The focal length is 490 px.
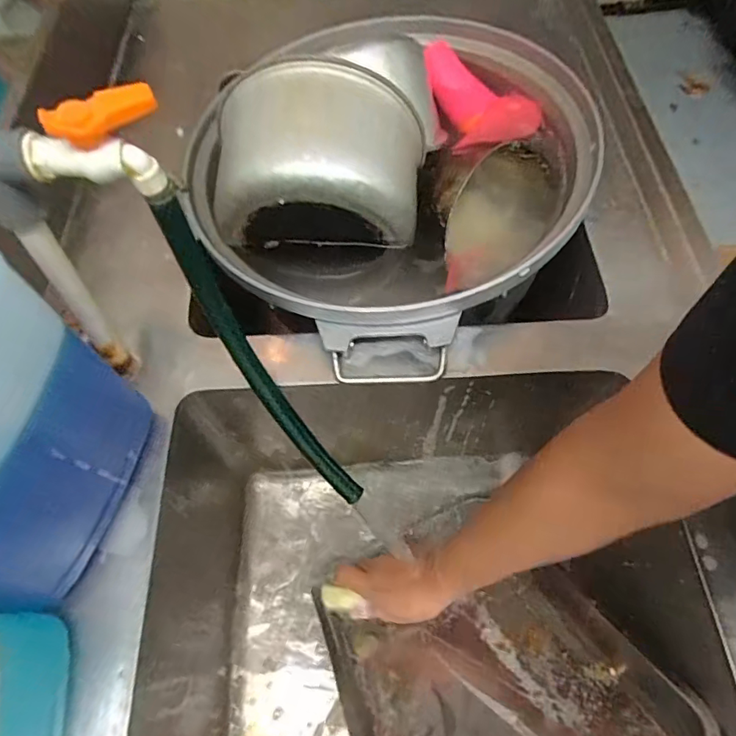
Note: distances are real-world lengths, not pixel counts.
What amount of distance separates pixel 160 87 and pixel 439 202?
497 mm

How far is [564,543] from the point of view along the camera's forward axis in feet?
1.362

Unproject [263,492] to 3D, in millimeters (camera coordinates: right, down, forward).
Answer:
(-156, 185, 725)

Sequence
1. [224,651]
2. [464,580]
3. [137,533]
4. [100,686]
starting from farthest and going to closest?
[224,651]
[464,580]
[137,533]
[100,686]

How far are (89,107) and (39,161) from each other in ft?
0.162

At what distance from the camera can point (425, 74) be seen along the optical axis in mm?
595

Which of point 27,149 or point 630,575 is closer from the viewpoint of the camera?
point 27,149

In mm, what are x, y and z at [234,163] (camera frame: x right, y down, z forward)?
(-125, -190, 453)

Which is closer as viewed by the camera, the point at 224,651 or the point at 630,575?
the point at 630,575

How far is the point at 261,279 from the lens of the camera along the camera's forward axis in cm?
50.6

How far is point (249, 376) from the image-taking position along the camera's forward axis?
0.457 m

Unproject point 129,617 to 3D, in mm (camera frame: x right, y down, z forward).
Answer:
(-194, 203, 396)

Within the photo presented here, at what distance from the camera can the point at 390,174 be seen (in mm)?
480

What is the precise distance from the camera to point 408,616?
0.573 meters

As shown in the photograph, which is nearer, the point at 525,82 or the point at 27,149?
the point at 27,149

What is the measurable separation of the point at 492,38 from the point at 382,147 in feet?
1.003

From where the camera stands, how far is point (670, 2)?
2.123m

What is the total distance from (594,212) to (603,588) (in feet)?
1.371

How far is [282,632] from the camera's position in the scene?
2.094 ft

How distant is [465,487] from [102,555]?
476 millimetres

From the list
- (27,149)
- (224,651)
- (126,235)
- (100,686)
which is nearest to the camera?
(27,149)

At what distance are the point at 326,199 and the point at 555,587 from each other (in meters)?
0.491

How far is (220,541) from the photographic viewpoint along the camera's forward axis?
647 millimetres
